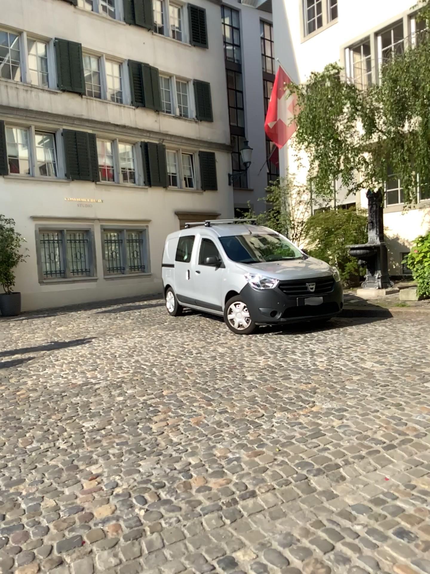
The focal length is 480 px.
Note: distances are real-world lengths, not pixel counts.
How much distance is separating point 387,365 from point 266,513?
2.64 m

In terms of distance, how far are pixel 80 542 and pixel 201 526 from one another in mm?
587

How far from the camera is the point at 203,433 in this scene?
346 cm

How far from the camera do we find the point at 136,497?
105 inches

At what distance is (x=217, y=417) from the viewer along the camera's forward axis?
375 centimetres

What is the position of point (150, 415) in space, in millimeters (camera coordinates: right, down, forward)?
(-543, 1067, 3930)

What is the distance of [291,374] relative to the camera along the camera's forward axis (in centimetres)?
466

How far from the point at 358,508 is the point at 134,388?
2794 mm

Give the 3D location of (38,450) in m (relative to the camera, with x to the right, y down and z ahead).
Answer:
(-1.26, 1.17, 3.38)

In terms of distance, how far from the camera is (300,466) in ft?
9.37

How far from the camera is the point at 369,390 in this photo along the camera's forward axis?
4.00 metres

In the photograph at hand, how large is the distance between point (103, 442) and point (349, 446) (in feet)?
5.66

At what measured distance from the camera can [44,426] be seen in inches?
151

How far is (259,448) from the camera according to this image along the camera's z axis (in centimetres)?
313

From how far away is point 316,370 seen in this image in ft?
15.5

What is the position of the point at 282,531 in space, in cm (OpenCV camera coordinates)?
(32, 117, 227)
